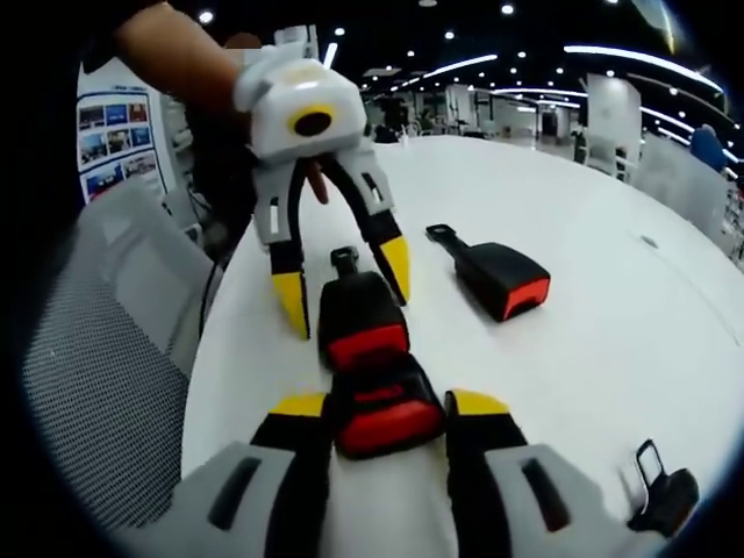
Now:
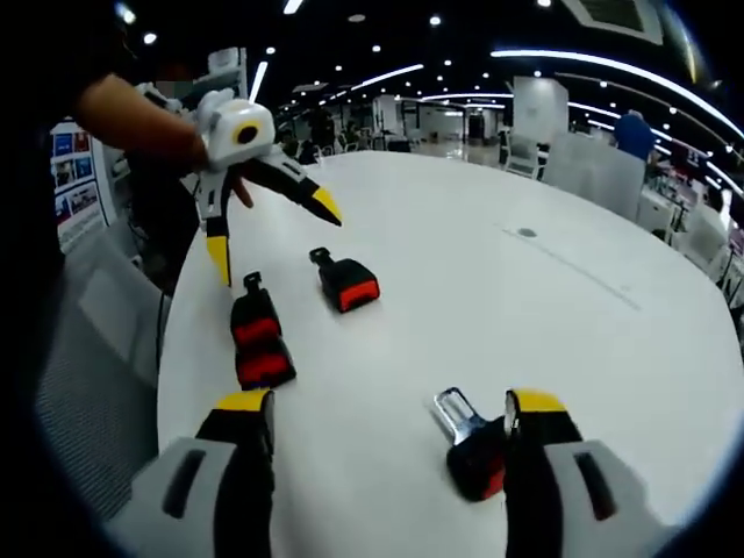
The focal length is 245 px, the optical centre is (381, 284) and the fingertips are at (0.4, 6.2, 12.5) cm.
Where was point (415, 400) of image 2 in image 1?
[609, 456]
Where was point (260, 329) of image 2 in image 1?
[377, 341]
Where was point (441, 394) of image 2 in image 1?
[639, 449]
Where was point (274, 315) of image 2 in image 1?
[400, 319]
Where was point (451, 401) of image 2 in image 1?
[647, 459]
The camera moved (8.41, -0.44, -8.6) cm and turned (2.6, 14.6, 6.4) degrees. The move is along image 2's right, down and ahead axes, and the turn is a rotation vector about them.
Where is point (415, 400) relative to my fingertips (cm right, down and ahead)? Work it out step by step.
Same point in image 1: (609, 456)
Lens distortion: too large to triangulate
Depth by eye ≈ 17.3 cm
Right of the camera ≈ 2.6 cm
Down from the camera ≈ 9.0 cm
Offset = (right, down, depth) - fingertips = (2.6, 9.0, 17.3) - (0.4, 6.2, 12.5) = (2.2, 2.8, 4.8) cm
Is that point where the fingertips would close? no
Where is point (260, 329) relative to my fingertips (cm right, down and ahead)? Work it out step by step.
Same point in image 1: (377, 341)
Lens distortion: too large to triangulate
Depth by eye ≈ 21.3 cm
Right of the camera ≈ -11.6 cm
Down from the camera ≈ 4.4 cm
Offset = (right, down, depth) - fingertips = (-11.6, 4.4, 21.3) - (0.4, 6.2, 12.5) = (-12.0, -1.8, 8.8) cm
Is that point where the fingertips would close? no
